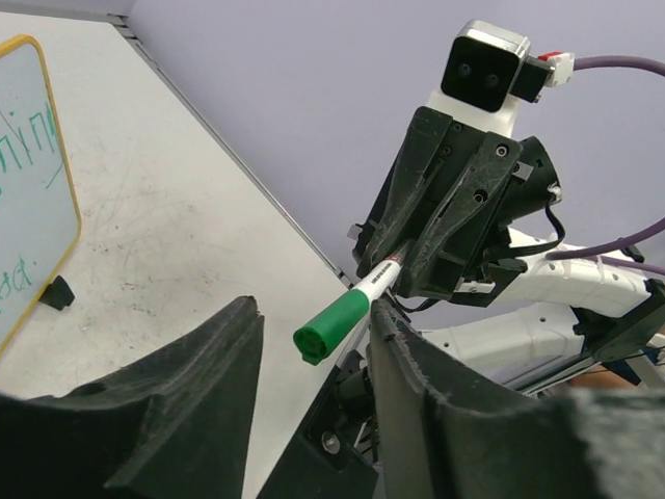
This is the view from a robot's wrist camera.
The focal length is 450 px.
how far away is the point at (85, 97) from the camera in this shot
(A) 1.04 m
(B) 1.66 m
(C) 0.65 m
C
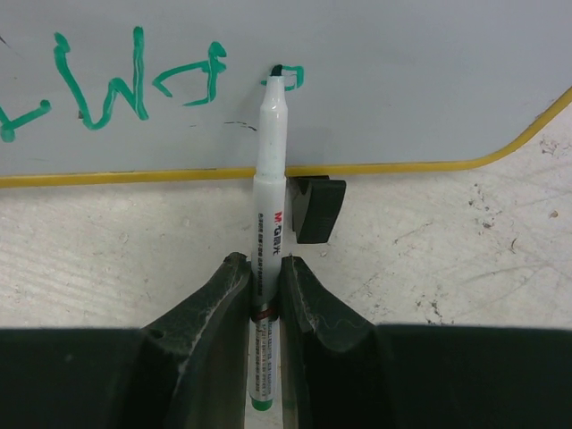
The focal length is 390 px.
how far away is the point at (101, 152) from the camera in this shot
(A) 0.21 m
(B) 0.12 m
B
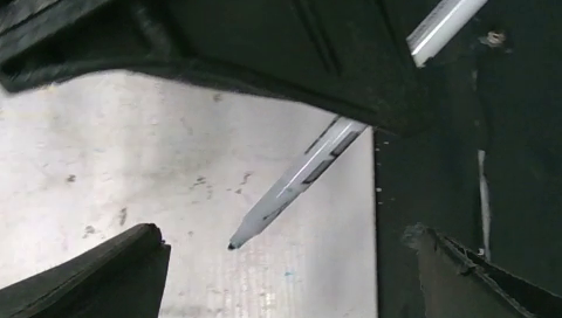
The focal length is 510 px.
how far away is the point at (120, 264) from the camera in this shot
(A) 0.11 m
(B) 0.05 m
(C) 0.24 m
(D) 0.03 m
A
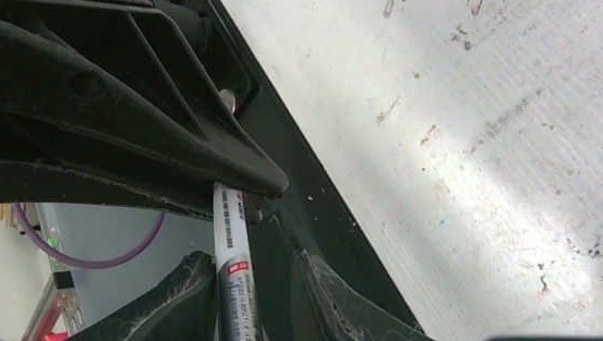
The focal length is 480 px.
how far away is the point at (287, 218) from the camera in this shot
(A) 2.39 m
(B) 1.30 m
(C) 0.38 m
(D) 0.71 m
C
